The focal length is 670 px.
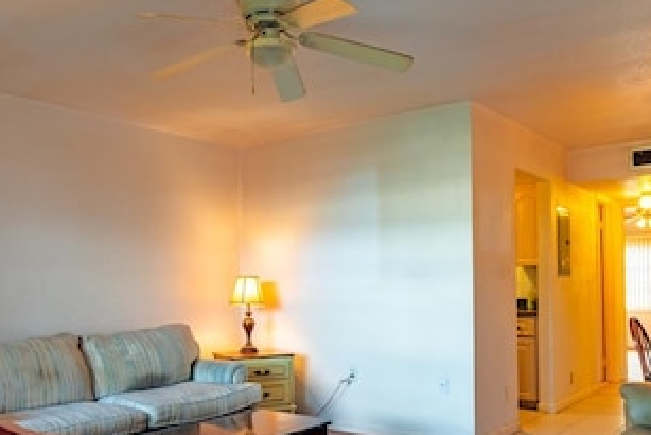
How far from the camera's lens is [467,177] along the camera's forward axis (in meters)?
4.73

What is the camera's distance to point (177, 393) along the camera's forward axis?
4.21 m

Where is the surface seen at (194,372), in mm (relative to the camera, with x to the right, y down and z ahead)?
(-961, 1142, 4801)

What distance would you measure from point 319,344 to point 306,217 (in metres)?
1.08

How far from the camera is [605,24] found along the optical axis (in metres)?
3.28

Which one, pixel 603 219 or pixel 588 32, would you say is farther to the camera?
pixel 603 219

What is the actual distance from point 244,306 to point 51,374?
2.12m

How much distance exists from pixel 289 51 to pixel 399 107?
2191 millimetres

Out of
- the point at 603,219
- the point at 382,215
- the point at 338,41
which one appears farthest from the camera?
the point at 603,219

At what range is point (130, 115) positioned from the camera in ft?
16.5

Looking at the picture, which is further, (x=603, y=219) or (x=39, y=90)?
(x=603, y=219)

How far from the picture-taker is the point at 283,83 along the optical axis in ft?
9.70

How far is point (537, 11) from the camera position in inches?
123

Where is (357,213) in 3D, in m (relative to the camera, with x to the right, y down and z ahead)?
(0.26, -0.02, 5.37)

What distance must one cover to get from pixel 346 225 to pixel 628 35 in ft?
8.57

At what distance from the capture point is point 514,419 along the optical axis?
16.8 ft

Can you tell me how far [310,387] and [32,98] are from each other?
3.04 metres

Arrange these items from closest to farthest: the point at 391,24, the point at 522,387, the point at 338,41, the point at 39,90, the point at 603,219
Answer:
1. the point at 338,41
2. the point at 391,24
3. the point at 39,90
4. the point at 522,387
5. the point at 603,219

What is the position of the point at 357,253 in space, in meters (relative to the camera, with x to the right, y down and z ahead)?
(0.26, 0.30, 5.35)

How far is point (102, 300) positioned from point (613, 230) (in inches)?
227

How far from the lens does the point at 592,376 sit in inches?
271

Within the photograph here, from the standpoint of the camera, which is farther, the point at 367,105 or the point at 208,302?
the point at 208,302

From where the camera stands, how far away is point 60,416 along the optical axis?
3.56 m
